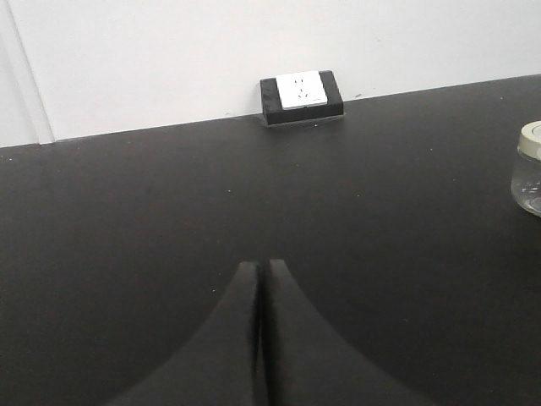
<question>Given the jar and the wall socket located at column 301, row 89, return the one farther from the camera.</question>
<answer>The wall socket.</answer>
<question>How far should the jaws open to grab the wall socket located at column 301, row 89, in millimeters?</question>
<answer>86 mm.</answer>
